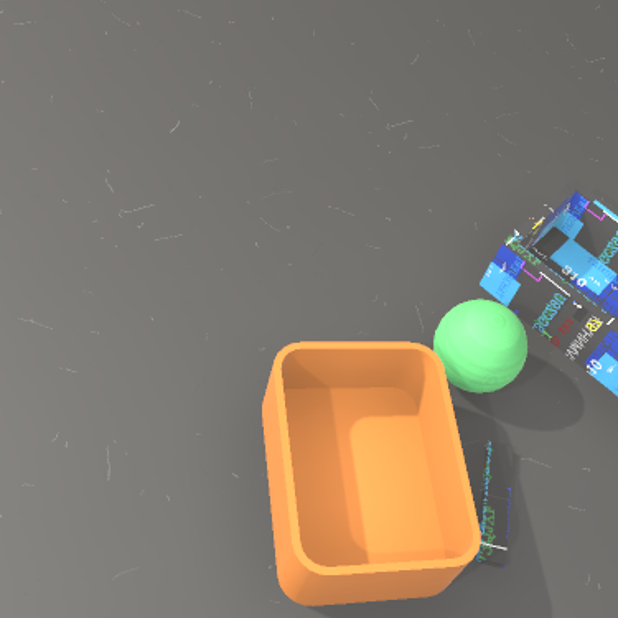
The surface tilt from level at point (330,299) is 0°.
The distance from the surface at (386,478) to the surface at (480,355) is 72 millimeters.
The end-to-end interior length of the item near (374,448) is 100 millimeters.
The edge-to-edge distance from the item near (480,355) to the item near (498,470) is 24 millimeters.
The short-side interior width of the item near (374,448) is 72 millimeters.
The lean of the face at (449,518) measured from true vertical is 0°.
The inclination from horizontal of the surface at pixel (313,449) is 0°.
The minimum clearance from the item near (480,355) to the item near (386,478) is 11 millimeters.
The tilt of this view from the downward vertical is 37°.
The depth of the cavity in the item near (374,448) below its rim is 36 millimeters.
